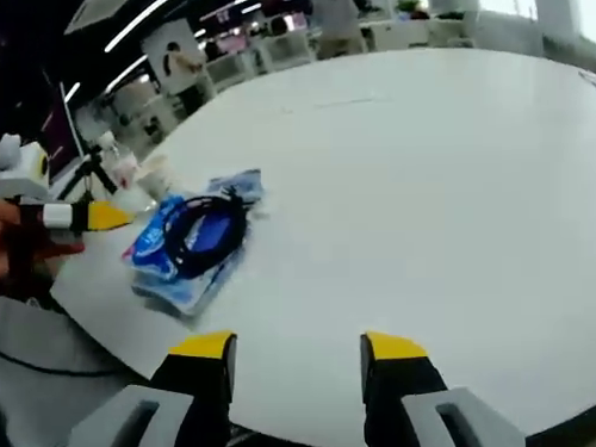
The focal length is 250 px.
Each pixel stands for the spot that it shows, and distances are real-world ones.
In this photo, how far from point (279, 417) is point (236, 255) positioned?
178mm

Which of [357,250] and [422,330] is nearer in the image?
[422,330]

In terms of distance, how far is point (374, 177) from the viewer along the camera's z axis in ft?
0.993

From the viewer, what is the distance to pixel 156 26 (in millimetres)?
2937

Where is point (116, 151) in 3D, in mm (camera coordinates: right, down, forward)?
(-332, -129, 360)

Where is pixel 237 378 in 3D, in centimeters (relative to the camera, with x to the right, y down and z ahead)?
(-5.0, 13.2, 18.0)

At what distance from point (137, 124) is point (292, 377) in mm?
5075

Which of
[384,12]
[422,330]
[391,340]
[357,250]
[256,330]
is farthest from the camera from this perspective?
[384,12]

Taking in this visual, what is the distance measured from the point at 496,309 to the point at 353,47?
9.915 ft

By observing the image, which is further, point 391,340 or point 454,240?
point 454,240

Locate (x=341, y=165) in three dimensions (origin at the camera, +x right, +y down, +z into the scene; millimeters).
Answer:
(61, -81, 340)

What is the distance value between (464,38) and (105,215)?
3.410 m

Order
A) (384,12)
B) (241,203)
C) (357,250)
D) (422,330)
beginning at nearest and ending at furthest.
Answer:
(422,330) < (357,250) < (241,203) < (384,12)

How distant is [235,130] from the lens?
1.908 ft

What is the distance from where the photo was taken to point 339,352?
0.176m

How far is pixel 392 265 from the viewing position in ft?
0.699

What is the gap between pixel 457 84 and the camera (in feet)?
1.456

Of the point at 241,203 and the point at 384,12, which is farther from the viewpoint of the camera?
the point at 384,12

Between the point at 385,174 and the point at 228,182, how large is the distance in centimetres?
21.9

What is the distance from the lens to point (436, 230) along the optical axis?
221 mm

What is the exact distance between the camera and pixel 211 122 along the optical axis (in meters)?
0.727

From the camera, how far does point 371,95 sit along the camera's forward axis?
0.495m

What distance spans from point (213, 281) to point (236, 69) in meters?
3.011
